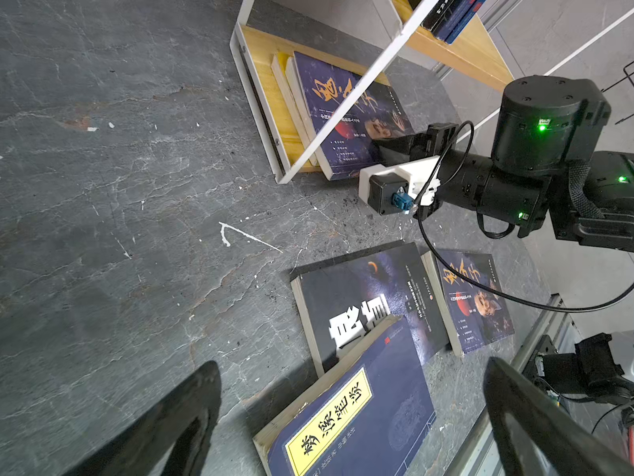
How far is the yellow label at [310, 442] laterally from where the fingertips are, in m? 0.035 metres to the left
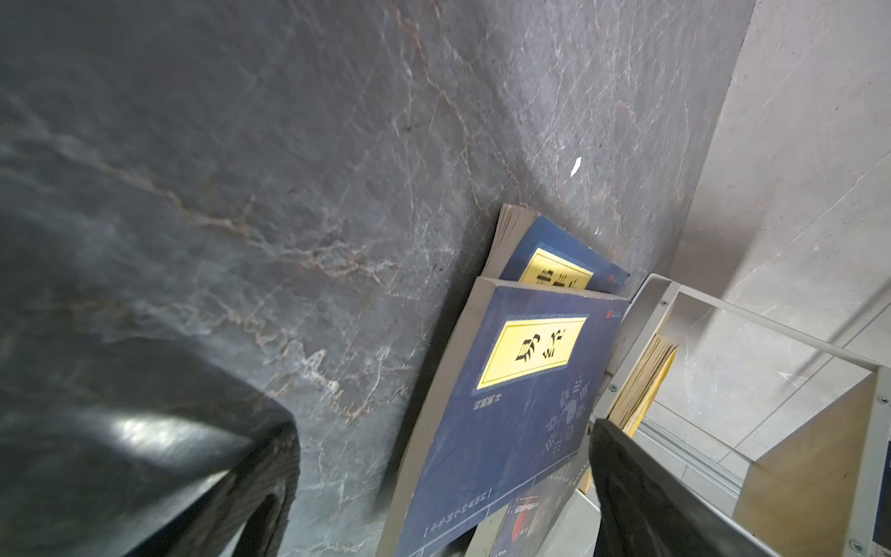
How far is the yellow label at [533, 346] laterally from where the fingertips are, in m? 0.044 metres to the right
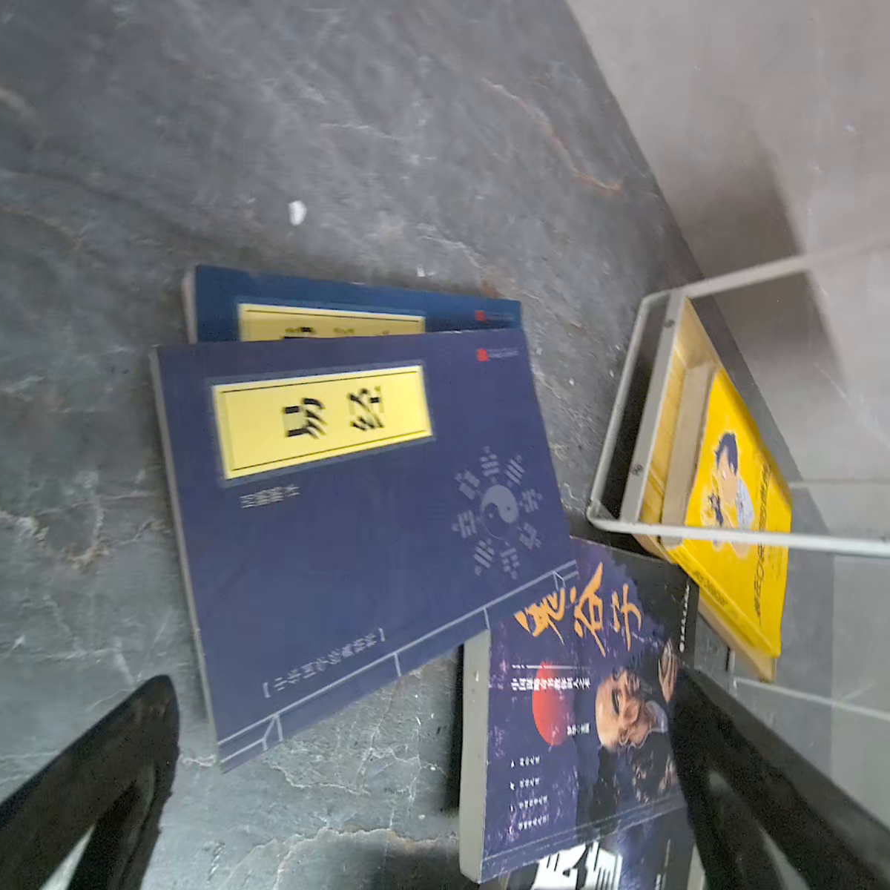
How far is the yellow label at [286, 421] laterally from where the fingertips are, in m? 0.052 metres to the left
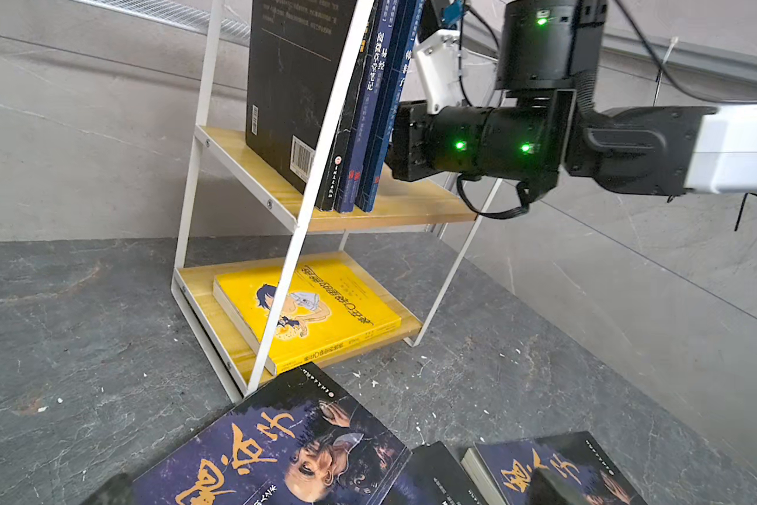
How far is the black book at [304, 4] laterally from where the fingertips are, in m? 0.021 metres to the left
